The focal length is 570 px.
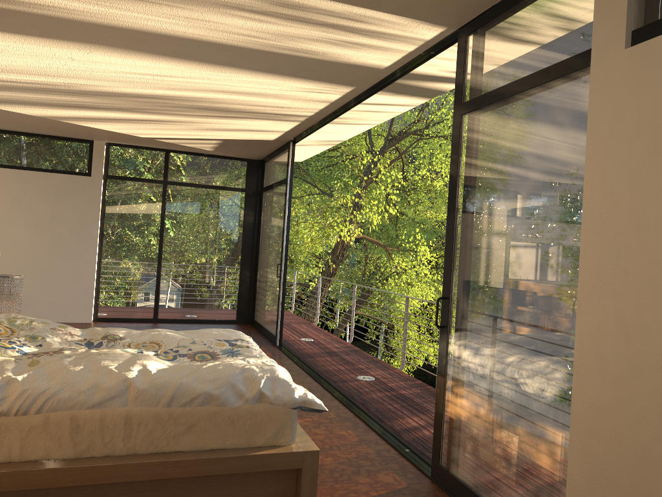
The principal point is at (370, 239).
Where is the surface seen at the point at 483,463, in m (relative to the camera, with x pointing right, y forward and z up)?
(0.53, 2.67, -1.04)

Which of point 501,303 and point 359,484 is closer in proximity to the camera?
point 501,303

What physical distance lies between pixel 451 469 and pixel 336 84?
275 centimetres

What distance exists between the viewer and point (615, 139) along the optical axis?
200cm

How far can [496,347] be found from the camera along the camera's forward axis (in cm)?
264

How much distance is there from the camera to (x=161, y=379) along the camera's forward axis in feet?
8.55

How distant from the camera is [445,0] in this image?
273 centimetres

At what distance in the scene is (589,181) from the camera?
2.10m

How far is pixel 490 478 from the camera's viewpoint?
2.61 meters

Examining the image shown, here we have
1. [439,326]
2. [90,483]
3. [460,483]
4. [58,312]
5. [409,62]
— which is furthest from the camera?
[58,312]

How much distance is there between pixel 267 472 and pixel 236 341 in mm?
1060

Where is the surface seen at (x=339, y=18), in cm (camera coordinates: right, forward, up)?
(-15, 285, 110)

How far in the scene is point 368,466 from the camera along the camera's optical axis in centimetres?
324

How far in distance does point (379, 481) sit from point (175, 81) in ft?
9.19

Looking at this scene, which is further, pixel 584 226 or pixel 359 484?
pixel 359 484

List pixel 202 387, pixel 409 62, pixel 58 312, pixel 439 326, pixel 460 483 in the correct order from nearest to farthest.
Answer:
pixel 202 387, pixel 460 483, pixel 439 326, pixel 409 62, pixel 58 312

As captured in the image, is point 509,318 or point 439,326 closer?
point 509,318

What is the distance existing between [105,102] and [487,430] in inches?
139

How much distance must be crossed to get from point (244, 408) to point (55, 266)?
241 inches

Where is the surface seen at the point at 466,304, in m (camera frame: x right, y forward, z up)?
(0.49, 2.91, -0.33)

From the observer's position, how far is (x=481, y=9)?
9.45ft

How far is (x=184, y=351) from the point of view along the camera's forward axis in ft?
10.8

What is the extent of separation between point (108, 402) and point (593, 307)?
2.03m
